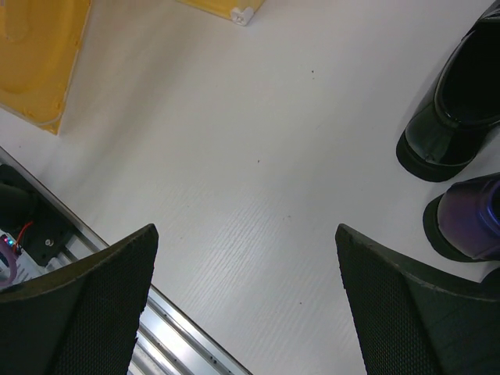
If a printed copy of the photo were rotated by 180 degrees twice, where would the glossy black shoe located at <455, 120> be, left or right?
right
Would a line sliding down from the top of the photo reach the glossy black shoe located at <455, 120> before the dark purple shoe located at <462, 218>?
yes
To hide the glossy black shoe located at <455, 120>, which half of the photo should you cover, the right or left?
right
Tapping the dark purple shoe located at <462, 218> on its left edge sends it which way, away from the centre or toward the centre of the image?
away from the centre
